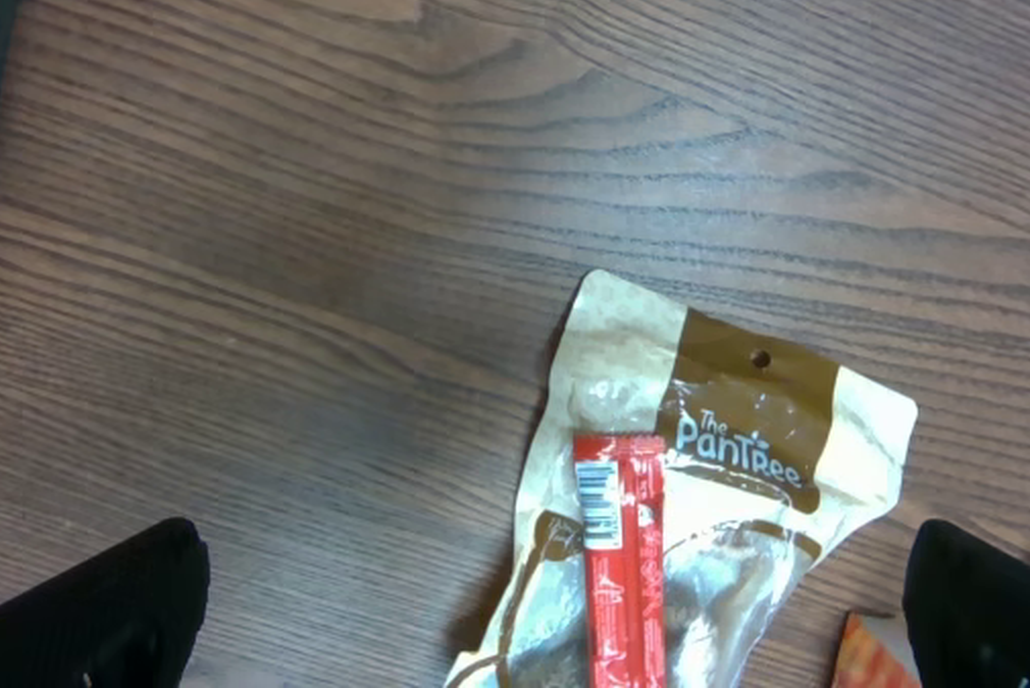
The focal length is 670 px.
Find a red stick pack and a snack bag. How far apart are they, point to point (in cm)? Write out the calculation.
Red stick pack: pixel (619, 460), depth ≈ 24.4 cm
Snack bag: pixel (782, 429), depth ≈ 25.7 cm
Offset across the image ≈ 6.5 cm
Depth offset = 25.7 - 24.4 = 1.3 cm
Distance = √(offset across the image² + depth offset²) = √(6.5² + 1.3²) = 6.6 cm
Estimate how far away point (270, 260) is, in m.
0.26
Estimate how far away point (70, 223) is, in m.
0.25
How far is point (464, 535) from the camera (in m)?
0.28
